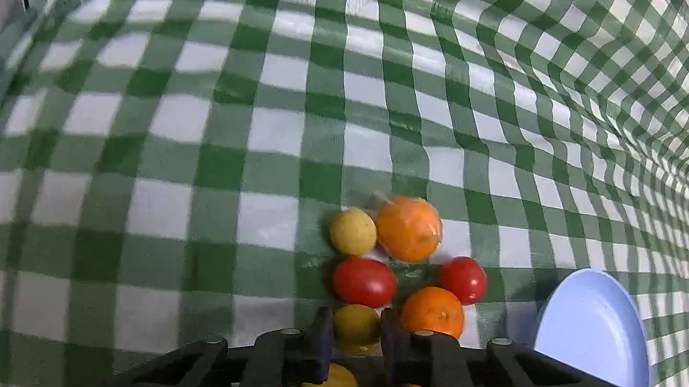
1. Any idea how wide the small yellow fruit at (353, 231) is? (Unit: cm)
around 2.5 centimeters
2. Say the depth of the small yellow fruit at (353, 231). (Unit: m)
around 0.192 meters
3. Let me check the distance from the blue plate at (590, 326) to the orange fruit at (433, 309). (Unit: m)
around 0.181 meters
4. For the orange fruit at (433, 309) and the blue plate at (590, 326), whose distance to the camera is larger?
the blue plate
